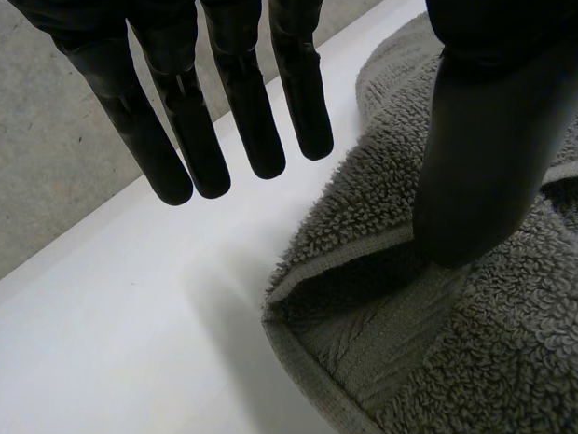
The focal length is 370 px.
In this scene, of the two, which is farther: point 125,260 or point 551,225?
point 125,260

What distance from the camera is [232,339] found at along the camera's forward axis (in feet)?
0.58

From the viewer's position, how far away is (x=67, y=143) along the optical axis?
561 millimetres

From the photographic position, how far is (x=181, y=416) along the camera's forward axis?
0.507 feet

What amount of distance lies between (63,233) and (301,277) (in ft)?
1.98

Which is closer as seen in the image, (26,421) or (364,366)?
(364,366)

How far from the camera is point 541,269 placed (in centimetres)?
9.7

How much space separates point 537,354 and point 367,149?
7.4 centimetres

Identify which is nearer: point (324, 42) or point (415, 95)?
point (415, 95)

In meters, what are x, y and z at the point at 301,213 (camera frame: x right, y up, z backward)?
(0.008, 0.002, -0.238)

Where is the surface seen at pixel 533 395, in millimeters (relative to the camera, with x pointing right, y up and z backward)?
(54, -39, -79)

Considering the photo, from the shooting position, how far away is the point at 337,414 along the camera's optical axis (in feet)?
0.30

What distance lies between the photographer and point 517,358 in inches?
3.36

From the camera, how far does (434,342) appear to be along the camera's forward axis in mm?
95

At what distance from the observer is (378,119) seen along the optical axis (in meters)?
0.14

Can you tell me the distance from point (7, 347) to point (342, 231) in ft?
1.15

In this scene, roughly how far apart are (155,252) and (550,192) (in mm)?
280

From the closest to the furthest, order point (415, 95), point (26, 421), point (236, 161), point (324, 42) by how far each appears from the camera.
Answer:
point (415, 95) → point (26, 421) → point (236, 161) → point (324, 42)

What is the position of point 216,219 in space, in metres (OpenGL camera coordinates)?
(-0.058, -0.002, -0.296)

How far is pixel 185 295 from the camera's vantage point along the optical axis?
0.753 ft

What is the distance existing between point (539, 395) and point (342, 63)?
48.4cm

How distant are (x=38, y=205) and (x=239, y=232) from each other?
46.5 centimetres

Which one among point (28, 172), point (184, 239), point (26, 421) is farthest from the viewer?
point (28, 172)
